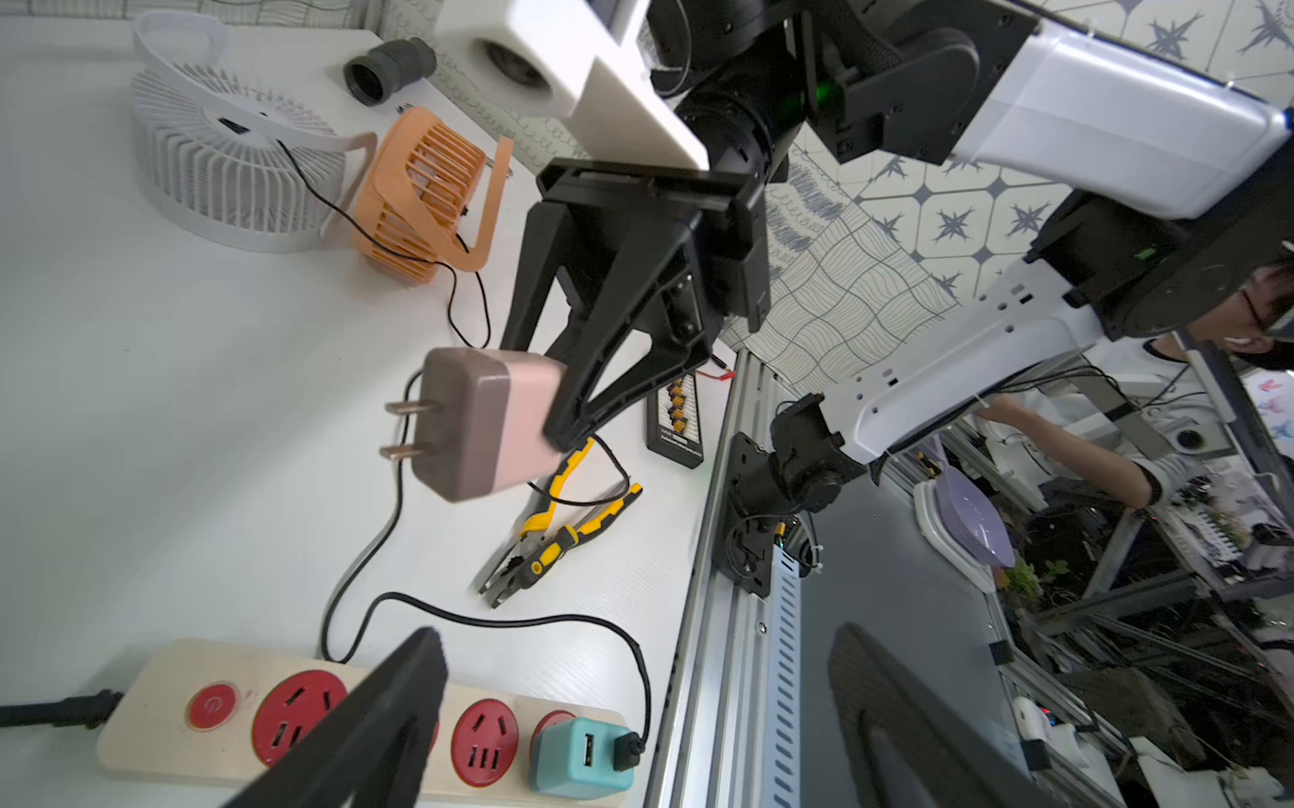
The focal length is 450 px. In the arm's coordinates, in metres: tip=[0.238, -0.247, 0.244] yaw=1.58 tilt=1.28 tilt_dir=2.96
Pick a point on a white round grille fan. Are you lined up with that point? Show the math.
White round grille fan: at (218, 175)
Going straight down, the gripper lands at: (396, 771)
Offset right in the picture ≈ -0.236 m
Offset up in the picture ≈ 0.301 m
Picture right, in the arm's axes = (cos(yaw), sin(yaw)) = (cos(1.58), sin(1.58)) = (-0.009, 1.000)
Picture up, in the arm's axes = (-sin(yaw), cos(yaw)) = (-1.000, -0.009)
Move = offset right · picture right + offset up · picture up = -0.236 · (-0.009, 1.000) + 0.301 · (-1.000, -0.009) = (-0.299, -0.239) m
New position = tip + move = (0.238, -0.247) + (-0.299, -0.239) = (-0.061, -0.486) m
Length of the move = √((-0.299)² + (-0.239)²) = 0.383 m
Lined up (within 0.02 m)? 0.383 ≥ 0.02, so no
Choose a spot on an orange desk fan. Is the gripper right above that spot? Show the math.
Orange desk fan: at (428, 166)
Going straight down, the gripper lands at: (396, 771)
Offset right in the picture ≈ -0.118 m, ignoring height (the point only appears right of the landing spot because of the viewpoint)
Offset up in the picture ≈ 0.347 m
Picture right, in the arm's axes = (cos(yaw), sin(yaw)) = (cos(1.58), sin(1.58)) = (-0.009, 1.000)
Picture up, in the arm's axes = (-sin(yaw), cos(yaw)) = (-1.000, -0.009)
Move = offset right · picture right + offset up · picture up = -0.118 · (-0.009, 1.000) + 0.347 · (-1.000, -0.009) = (-0.346, -0.121) m
New position = tip + move = (0.238, -0.247) + (-0.346, -0.121) = (-0.108, -0.368) m
Length of the move = √((-0.346)² + (-0.121)²) = 0.367 m
Lined up (within 0.02 m)? 0.367 ≥ 0.02, so no
